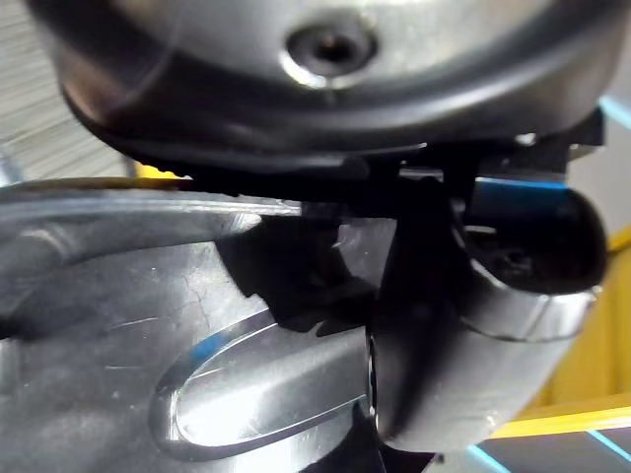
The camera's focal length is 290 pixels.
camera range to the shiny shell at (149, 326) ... 3.0 inches
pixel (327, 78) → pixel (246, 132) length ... 0.7 inches
